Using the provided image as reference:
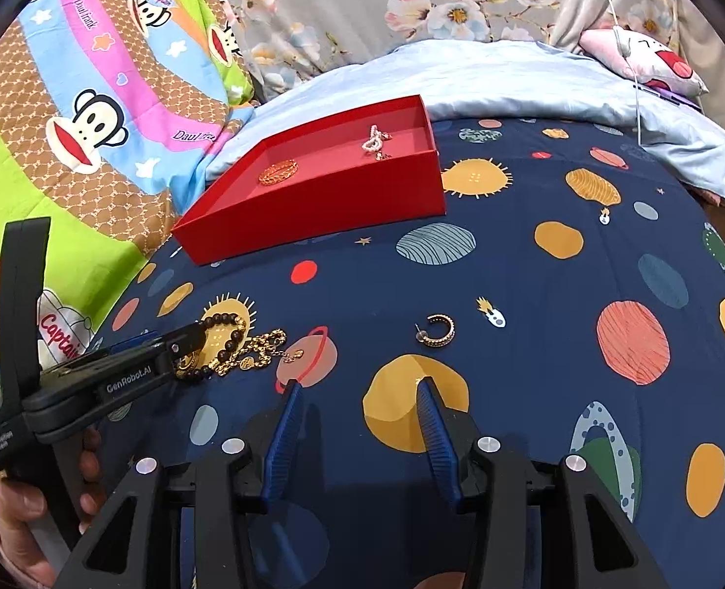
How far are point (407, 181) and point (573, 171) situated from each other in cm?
16.6

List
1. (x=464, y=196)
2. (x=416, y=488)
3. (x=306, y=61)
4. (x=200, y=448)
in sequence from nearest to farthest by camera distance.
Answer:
1. (x=416, y=488)
2. (x=200, y=448)
3. (x=464, y=196)
4. (x=306, y=61)

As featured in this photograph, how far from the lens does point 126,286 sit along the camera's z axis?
0.35 meters

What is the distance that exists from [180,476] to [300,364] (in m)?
0.10

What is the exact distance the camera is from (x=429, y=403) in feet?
0.33

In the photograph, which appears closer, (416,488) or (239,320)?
(416,488)

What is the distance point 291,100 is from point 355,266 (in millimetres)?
830

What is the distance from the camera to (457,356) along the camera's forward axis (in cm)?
13.3

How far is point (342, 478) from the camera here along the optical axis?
110 millimetres

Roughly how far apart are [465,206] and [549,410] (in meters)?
0.15

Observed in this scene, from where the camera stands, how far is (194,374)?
0.17 metres

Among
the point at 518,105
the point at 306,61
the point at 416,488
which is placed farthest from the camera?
the point at 306,61

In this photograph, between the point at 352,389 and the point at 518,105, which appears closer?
the point at 352,389

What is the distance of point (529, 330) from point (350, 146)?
0.34m

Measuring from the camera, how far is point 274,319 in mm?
188

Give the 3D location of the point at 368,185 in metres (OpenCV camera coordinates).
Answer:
(0.004, -0.073, 0.195)

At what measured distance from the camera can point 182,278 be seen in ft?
0.91

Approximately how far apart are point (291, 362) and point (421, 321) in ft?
0.24

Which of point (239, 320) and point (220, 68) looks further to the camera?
point (220, 68)

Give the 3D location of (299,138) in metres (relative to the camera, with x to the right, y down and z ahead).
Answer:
(-0.090, -0.229, 0.395)

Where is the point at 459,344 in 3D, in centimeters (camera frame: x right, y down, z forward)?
(4.6, 2.3, 13.7)

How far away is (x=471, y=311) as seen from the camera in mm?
147

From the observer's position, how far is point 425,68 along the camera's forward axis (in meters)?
0.60
